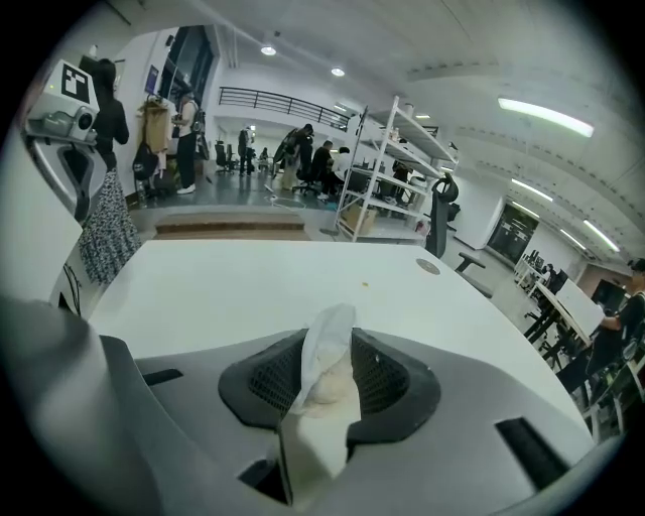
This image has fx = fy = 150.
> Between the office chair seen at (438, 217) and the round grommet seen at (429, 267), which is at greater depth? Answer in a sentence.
The office chair, it's more distant.
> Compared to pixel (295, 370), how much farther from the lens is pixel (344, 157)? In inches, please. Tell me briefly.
About 97.5 inches.
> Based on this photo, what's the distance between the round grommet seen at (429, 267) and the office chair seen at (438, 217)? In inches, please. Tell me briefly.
Just about 27.6 inches.
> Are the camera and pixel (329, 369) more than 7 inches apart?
Nope.
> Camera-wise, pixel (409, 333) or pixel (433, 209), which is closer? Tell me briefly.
Going with pixel (409, 333).
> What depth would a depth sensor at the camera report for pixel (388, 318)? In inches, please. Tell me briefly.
About 6.1 inches.
